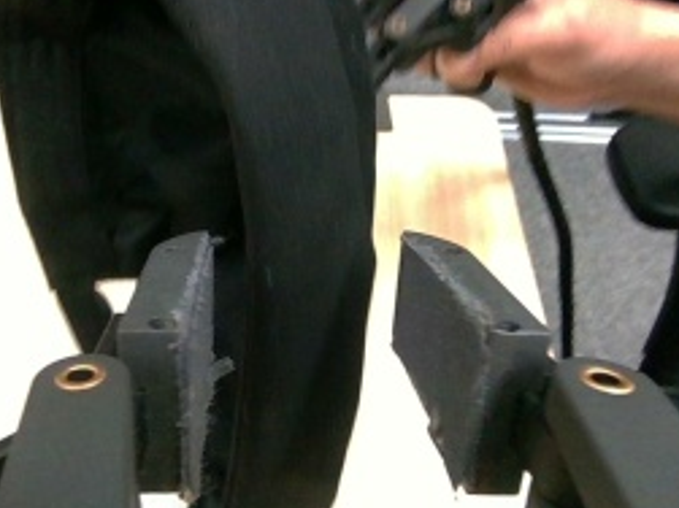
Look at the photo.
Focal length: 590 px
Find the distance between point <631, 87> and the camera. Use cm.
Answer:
~30 cm
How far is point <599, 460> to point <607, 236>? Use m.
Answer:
~1.32 m
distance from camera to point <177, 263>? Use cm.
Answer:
~9 cm
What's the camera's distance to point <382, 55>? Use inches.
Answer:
~9 in
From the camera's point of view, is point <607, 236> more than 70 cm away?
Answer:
yep
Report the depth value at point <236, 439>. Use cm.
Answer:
~12 cm
